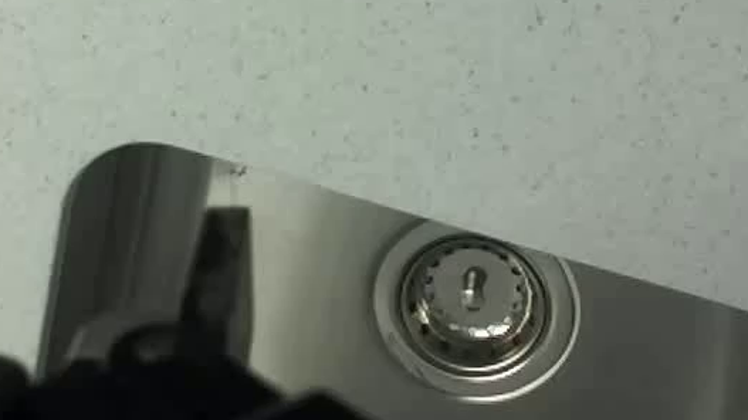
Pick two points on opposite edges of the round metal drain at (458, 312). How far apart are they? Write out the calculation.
Actual size ~ 11.6 cm
Edges: (376, 289), (570, 344)
Size in the image = sqrt((570 - 376)**2 + (344 - 289)**2) = 202 px
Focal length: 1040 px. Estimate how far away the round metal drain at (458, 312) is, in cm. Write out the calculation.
Distance from the camera = focal length * actual size / size in the image = 1040 * 11.6 / 202 = 59.7 cm
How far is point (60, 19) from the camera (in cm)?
43.4
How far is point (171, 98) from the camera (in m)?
0.433
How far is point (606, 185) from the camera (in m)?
0.406
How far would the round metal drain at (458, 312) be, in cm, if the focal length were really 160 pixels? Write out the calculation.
Distance from the camera = focal length * actual size / size in the image = 160 * 11.6 / 202 = 9.2 cm
